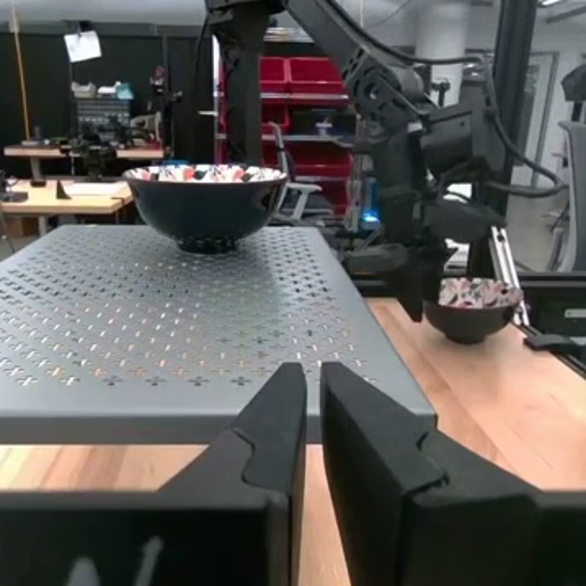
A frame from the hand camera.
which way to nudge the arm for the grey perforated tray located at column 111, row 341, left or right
From what I can see, left.
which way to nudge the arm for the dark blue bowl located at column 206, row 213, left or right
From what I can see, left.
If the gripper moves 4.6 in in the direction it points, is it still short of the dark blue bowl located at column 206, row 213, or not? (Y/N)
Y
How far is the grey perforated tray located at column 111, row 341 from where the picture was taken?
Estimated at 9.3 in.
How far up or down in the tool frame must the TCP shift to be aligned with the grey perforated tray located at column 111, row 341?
Move the gripper 1.7 in down.
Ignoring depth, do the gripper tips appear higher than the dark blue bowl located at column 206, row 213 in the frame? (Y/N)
N.
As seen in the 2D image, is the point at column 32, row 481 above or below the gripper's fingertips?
The point at column 32, row 481 appears below the gripper's fingertips in the 2D image.
